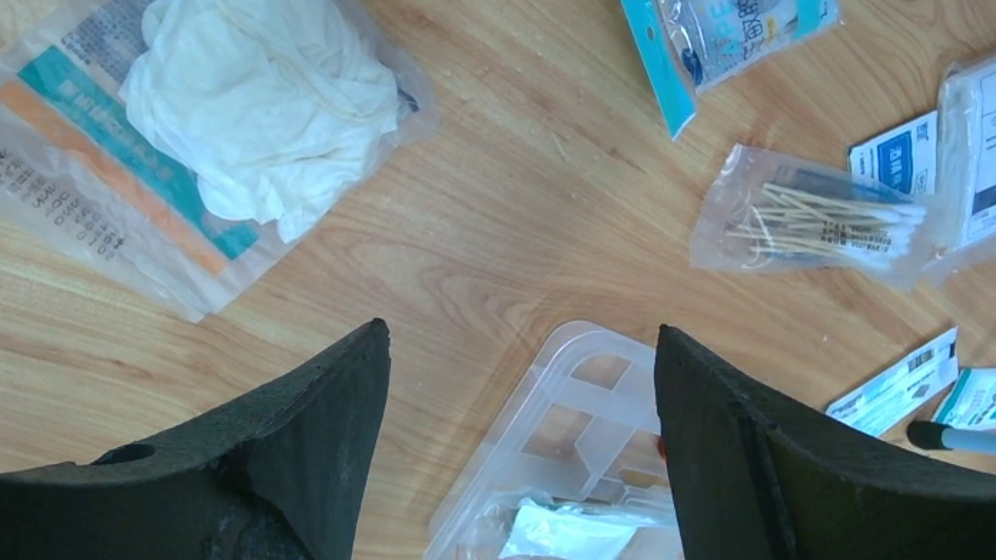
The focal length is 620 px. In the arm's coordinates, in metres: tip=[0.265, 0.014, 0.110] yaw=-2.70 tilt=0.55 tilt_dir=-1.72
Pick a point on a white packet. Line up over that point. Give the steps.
White packet: pixel (793, 216)
Where the gripper would land: (433, 197)
Offset right in the picture ≈ 0.168 m
Offset up in the picture ≈ -0.023 m
Picture right, in the arm's axes = (cos(yaw), sin(yaw)) = (cos(-2.70), sin(-2.70)) = (-0.904, -0.427)
Picture up, in the arm's axes = (-sin(yaw), cos(yaw)) = (0.427, -0.904)
Move = offset right × picture right + offset up × picture up = 0.168 × (-0.904, -0.427) + (-0.023) × (0.427, -0.904) = (-0.162, -0.051) m
Goal = tip + move = (0.265, 0.014) + (-0.162, -0.051) = (0.103, -0.037) m
Distance to move = √((-0.162)² + (-0.051)²) = 0.170 m
Already lined up (within 0.02 m)? 0.170 ≥ 0.02, so no
